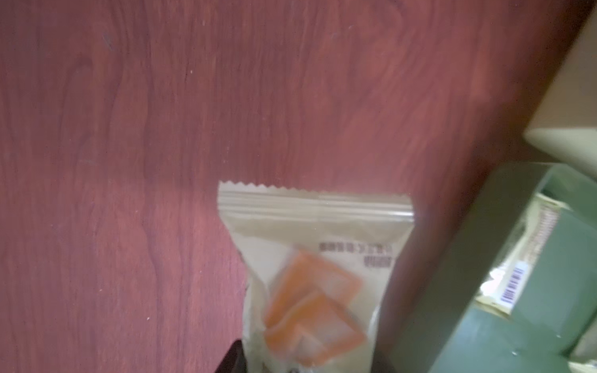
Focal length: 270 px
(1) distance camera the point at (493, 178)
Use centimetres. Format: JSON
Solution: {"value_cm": 16.1}
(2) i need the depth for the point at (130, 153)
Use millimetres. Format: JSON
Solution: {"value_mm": 163}
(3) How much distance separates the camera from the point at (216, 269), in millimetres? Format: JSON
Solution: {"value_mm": 177}
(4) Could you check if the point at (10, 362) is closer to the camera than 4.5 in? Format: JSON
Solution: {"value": false}
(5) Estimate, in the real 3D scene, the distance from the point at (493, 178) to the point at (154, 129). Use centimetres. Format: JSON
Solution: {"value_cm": 20.7}
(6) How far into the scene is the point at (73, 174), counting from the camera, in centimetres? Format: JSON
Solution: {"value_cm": 16.5}
